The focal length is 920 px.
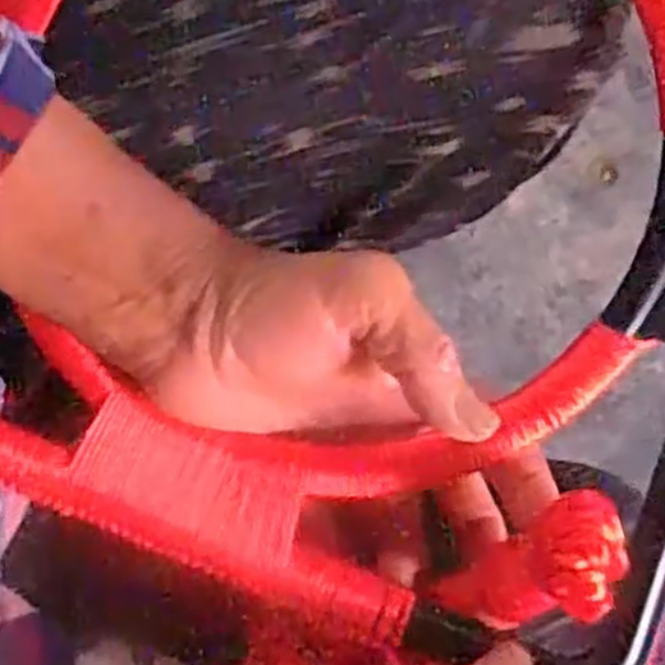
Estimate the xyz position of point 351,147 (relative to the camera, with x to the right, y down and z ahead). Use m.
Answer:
(0.006, -0.072, 0.354)

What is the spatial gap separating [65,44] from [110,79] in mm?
24

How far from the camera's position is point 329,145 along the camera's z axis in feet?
1.15

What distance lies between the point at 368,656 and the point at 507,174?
0.646 feet

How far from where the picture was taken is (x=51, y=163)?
0.29 metres

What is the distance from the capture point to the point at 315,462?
1.093 ft

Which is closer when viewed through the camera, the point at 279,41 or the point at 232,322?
the point at 232,322

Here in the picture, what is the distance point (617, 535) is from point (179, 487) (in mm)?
146

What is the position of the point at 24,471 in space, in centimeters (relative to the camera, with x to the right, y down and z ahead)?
(-11.4, 5.1, 33.3)

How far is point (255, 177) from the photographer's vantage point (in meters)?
0.36

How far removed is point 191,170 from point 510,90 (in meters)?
0.13

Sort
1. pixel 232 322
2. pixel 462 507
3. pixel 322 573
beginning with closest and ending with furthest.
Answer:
pixel 232 322 < pixel 322 573 < pixel 462 507

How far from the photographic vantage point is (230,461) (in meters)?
0.33

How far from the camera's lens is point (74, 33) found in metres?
0.34

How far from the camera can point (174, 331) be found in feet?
1.01

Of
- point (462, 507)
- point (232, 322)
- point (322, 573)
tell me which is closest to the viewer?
point (232, 322)

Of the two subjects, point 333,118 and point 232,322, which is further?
point 333,118

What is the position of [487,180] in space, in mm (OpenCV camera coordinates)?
(64, -64, 388)

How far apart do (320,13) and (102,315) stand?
0.14m

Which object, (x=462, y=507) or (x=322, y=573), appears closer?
(x=322, y=573)

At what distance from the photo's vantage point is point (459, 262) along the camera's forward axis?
2.492ft

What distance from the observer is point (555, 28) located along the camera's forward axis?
1.122 feet

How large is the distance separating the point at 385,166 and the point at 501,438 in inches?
4.43
